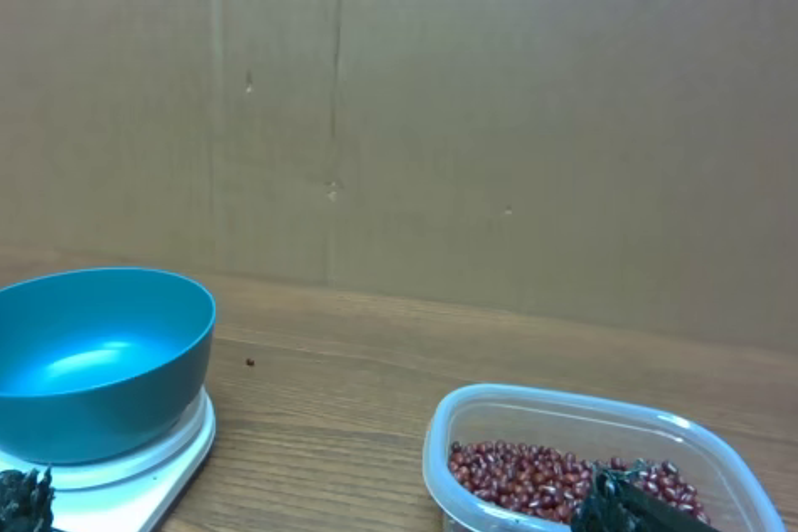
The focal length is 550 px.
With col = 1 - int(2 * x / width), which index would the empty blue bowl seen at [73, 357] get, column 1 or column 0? Column 1
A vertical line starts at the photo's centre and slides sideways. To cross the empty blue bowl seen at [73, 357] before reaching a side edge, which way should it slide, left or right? Left
